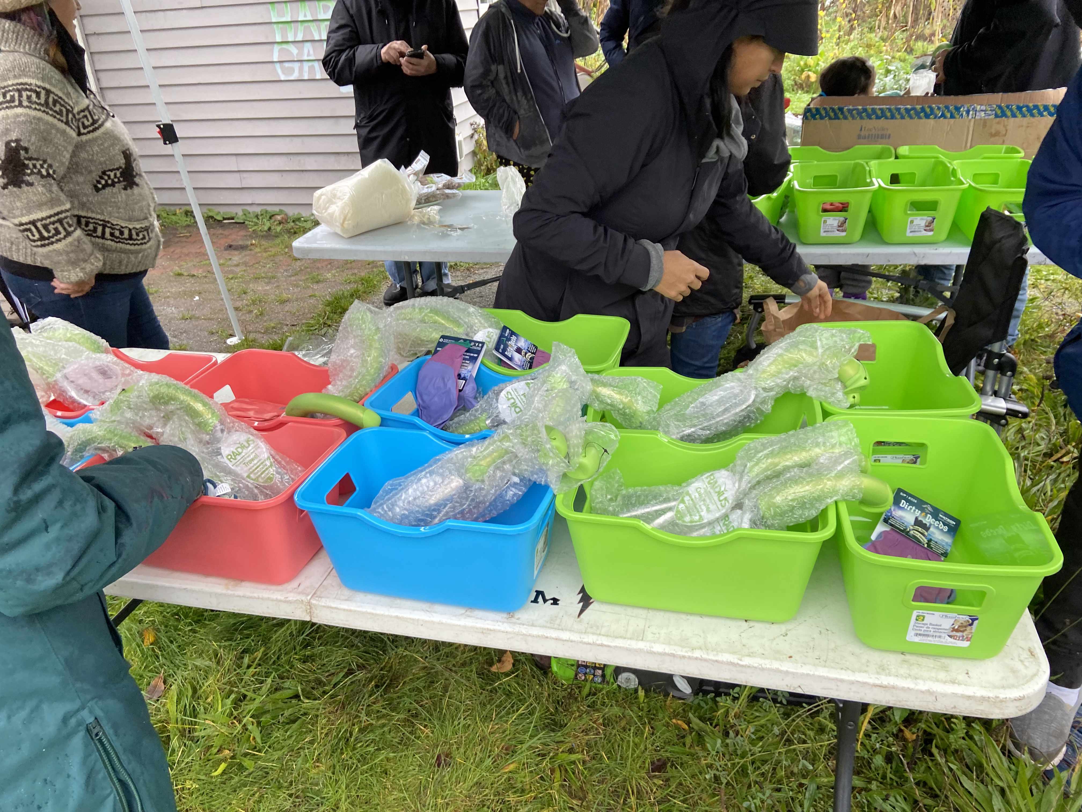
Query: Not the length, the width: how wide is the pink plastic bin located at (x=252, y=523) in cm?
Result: 30.0 centimeters
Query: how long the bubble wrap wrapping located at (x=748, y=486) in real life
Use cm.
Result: 33.2 centimeters
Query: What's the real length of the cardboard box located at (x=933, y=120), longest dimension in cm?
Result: 83.1 centimeters
